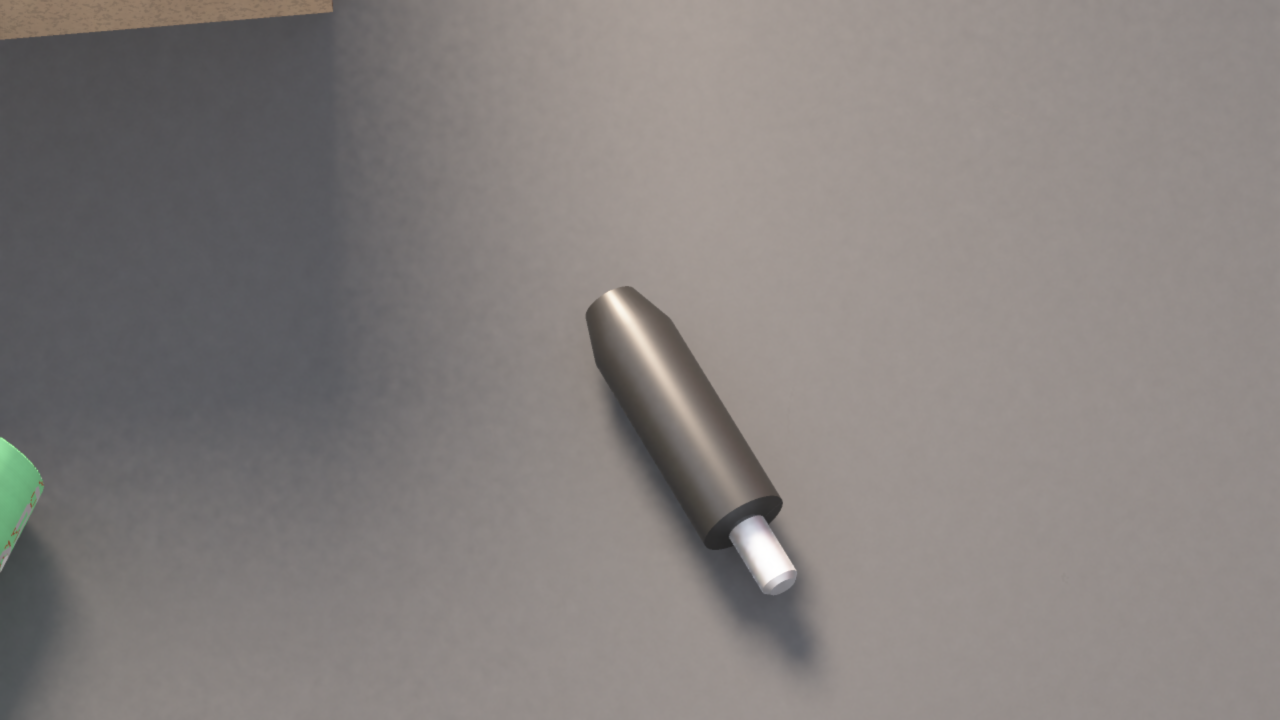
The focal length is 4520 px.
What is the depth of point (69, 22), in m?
0.666
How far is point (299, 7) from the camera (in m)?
0.667
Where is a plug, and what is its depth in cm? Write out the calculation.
Location: (688, 433)
Opposite edges: (603, 294), (785, 590)
Span in the image = √((785 - 603)² + (590 - 294)²) = 347 px
True span ≈ 5.1 cm
Distance = focal length × true span / span in the image = 4520 × 5.1 / 347 = 66.4 cm
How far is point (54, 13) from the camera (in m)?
0.663
